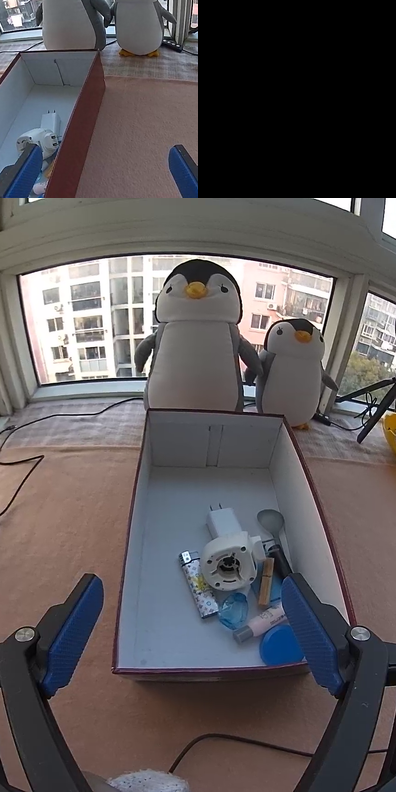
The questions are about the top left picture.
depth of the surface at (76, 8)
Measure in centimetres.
43.3 centimetres from the camera.
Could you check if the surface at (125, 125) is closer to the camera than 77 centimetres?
Yes.
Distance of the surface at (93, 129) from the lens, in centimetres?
Roughly 36.7 centimetres.
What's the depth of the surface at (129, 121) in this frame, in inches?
Looks like 14.6 inches.
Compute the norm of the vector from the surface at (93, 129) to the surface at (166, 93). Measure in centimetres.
~17.1 centimetres
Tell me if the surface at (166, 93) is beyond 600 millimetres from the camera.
No.
